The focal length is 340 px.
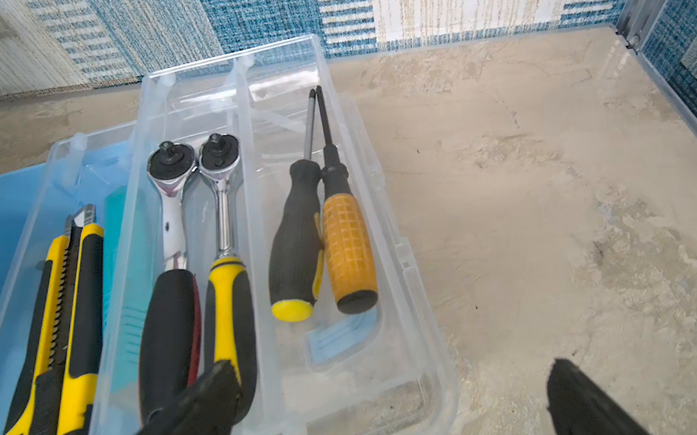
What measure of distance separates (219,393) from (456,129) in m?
0.324

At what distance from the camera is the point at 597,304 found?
0.803ft

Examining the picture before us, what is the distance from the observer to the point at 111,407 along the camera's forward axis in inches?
7.35

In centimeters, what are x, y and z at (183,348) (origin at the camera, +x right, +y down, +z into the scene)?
(-6.8, 5.1, 16.2)

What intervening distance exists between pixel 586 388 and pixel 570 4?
1.673ft

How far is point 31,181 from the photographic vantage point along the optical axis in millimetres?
328

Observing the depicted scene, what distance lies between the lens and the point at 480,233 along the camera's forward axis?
0.291 meters

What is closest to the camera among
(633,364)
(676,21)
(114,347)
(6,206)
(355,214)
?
(355,214)

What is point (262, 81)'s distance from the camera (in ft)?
0.863

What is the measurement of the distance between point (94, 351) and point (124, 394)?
0.033m

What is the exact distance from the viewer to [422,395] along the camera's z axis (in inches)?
9.56

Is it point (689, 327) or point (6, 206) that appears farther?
point (6, 206)

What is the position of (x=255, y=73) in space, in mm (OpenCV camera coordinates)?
(-68, -103, 264)

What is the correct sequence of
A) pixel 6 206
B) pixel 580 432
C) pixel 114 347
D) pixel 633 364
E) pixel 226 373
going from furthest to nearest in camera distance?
pixel 6 206, pixel 633 364, pixel 114 347, pixel 226 373, pixel 580 432

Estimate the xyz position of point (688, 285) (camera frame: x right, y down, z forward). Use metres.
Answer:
(0.261, 0.050, 0.237)

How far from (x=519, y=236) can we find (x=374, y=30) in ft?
1.070

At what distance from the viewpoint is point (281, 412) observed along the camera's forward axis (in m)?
0.152

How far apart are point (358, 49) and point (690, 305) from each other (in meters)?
0.444

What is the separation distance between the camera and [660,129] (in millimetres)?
306

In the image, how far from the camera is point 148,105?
0.242 m

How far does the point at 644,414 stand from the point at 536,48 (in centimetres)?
37.2

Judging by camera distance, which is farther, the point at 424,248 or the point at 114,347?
the point at 424,248

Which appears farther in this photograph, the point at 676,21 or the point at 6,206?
the point at 676,21
